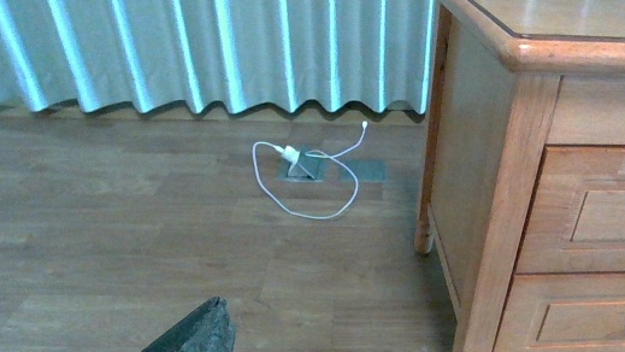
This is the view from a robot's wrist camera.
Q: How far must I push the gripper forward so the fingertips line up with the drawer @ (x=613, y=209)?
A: 12.8 inches
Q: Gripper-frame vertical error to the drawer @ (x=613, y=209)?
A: 5.9 inches down
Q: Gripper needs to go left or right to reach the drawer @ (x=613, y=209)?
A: right
